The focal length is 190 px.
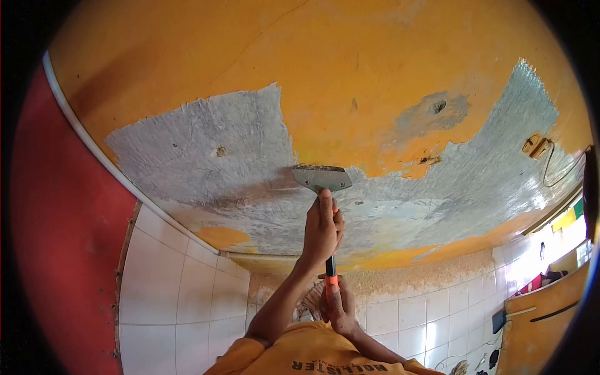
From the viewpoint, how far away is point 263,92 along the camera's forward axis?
20.8cm

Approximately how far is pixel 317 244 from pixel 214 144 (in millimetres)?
238

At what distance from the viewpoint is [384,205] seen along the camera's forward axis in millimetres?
458

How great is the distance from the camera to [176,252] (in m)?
0.616

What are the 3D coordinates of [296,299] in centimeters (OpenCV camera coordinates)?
(-1.4, 20.1, 33.2)

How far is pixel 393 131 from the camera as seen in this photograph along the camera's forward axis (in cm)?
25.0

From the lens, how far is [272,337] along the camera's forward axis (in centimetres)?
32.8

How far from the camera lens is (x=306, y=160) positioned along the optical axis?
324mm

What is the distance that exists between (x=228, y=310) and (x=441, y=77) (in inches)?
55.99

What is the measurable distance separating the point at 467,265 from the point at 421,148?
209.6 centimetres

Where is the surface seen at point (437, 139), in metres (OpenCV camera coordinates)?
(0.220, -0.091, 0.254)

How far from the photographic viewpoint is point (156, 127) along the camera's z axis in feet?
0.772

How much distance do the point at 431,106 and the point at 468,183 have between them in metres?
0.303

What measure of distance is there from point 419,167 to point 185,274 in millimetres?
872

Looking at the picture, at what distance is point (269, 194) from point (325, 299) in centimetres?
25.9

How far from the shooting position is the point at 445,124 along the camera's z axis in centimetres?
22.4

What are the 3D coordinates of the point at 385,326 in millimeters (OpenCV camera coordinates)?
(678, 1103, 1223)

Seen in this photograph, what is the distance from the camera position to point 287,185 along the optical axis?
0.391 metres
